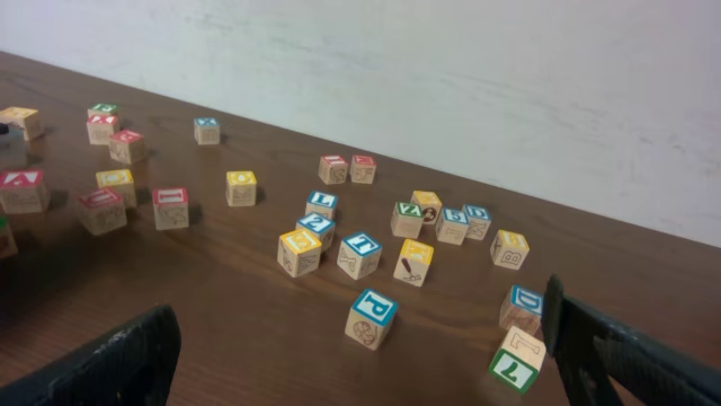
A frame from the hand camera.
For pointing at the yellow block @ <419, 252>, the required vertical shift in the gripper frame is down.
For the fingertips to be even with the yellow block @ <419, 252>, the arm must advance 23.7 cm.
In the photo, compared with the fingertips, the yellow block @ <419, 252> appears higher.
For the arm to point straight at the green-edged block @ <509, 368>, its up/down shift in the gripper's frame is 16.6 cm down.
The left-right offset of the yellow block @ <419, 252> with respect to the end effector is 6.0 cm to the right.
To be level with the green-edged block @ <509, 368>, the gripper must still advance 13.4 cm.
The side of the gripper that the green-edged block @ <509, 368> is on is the right.
